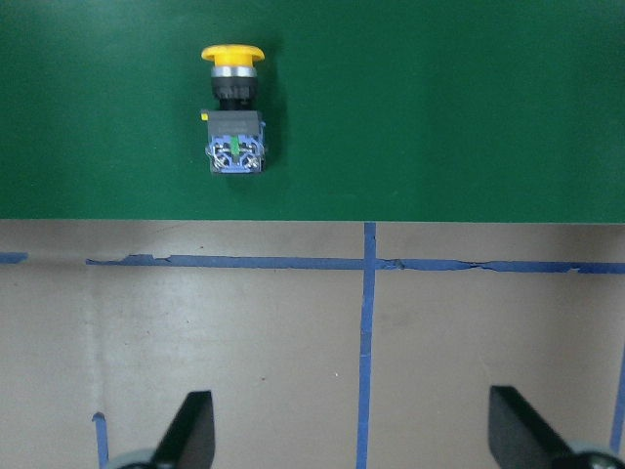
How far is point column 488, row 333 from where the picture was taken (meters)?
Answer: ~0.407 m.
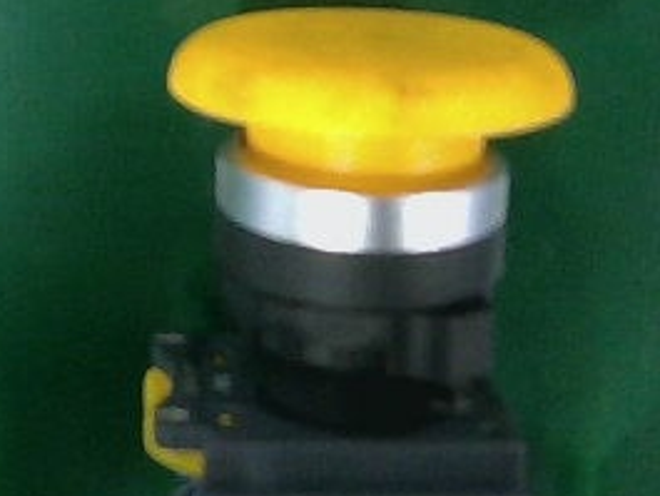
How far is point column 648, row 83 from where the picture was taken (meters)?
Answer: ~0.142 m.
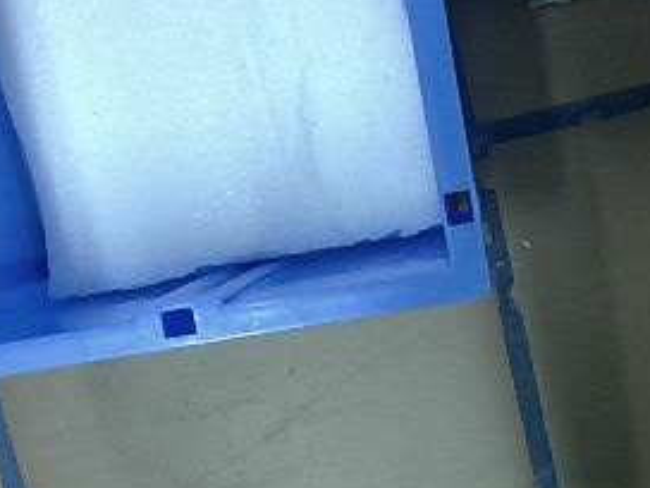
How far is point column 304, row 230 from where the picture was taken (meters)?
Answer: ~0.466 m.
